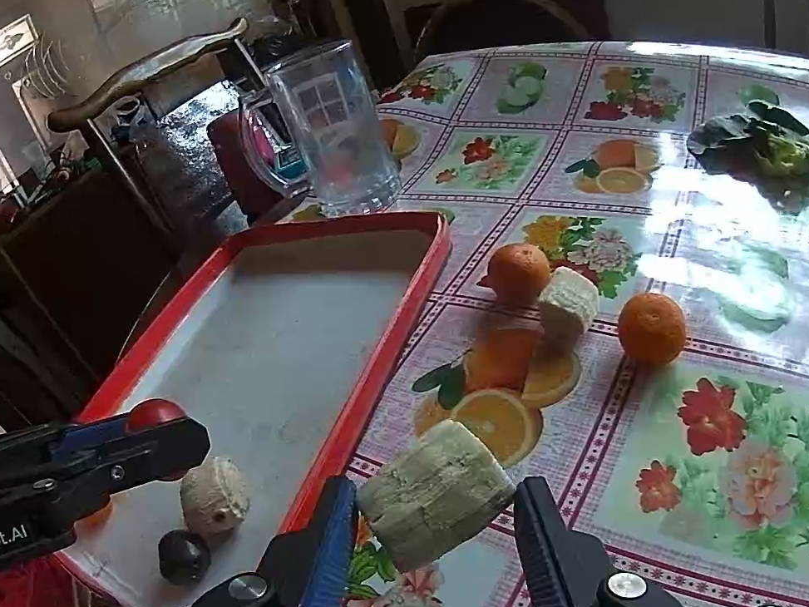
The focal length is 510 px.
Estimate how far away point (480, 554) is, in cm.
19.7
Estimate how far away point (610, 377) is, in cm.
24.5
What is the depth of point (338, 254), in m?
0.386
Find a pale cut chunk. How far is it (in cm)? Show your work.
Location: (436, 501)
Endpoints: (374, 535), (493, 454)
Size in pixels = √((493 − 374)² + (535 − 454)²) = 144 px
Physical size ≈ 3.4 cm
Distance = focal length × physical size ÷ size in pixels = 510 × 3.4 ÷ 144 = 12.0 cm
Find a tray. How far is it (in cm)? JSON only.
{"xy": [420, 293], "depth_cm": 29.9}
